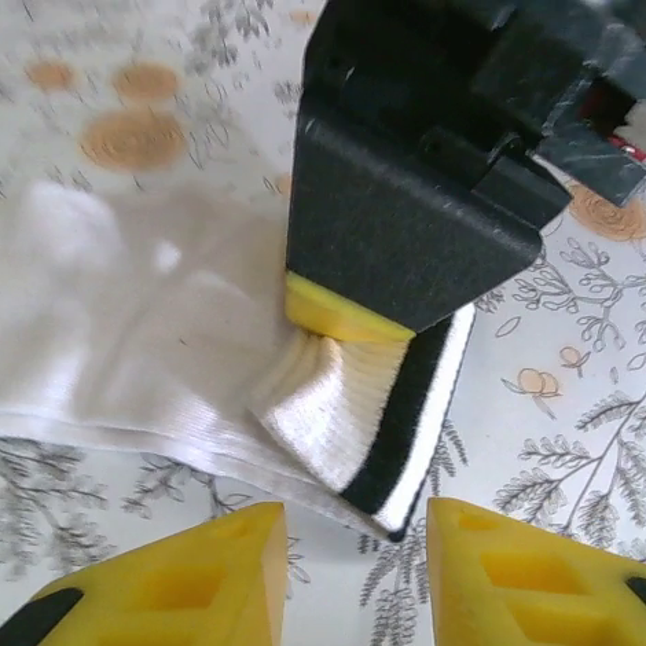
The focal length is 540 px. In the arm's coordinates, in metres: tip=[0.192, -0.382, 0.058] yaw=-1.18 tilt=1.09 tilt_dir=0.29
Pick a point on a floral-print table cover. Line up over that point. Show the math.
Floral-print table cover: pixel (615, 422)
Where the gripper would land: (318, 581)
Offset right in the picture ≈ 0.096 m
Offset up in the picture ≈ 0.048 m
Picture right, in the arm's axes = (cos(yaw), sin(yaw)) = (cos(-1.18), sin(-1.18)) = (0.381, -0.925)
Picture up, in the arm's axes = (-sin(yaw), cos(yaw)) = (0.925, 0.381)
Move = offset right · picture right + offset up · picture up = 0.096 · (0.381, -0.925) + 0.048 · (0.925, 0.381) = (0.081, -0.071) m
Goal = tip + move = (0.192, -0.382) + (0.081, -0.071) = (0.273, -0.453) m
Length of the move = √(0.081² + (-0.071)²) = 0.108 m
Lined up already (within 0.02 m)? 0.108 ≥ 0.02, so no
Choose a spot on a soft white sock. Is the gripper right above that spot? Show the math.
Soft white sock: pixel (70, 316)
Where the gripper would land: (318, 581)
Offset right in the picture ≈ -0.077 m
Offset up in the picture ≈ 0.072 m
Picture right, in the arm's axes = (cos(yaw), sin(yaw)) = (cos(-1.18), sin(-1.18)) = (0.381, -0.925)
Picture up, in the arm's axes = (-sin(yaw), cos(yaw)) = (0.925, 0.381)
Move = offset right · picture right + offset up · picture up = -0.077 · (0.381, -0.925) + 0.072 · (0.925, 0.381) = (0.037, 0.099) m
Goal = tip + move = (0.192, -0.382) + (0.037, 0.099) = (0.229, -0.283) m
Length of the move = √(0.037² + 0.099²) = 0.106 m
Lined up (within 0.02 m)? 0.106 ≥ 0.02, so no
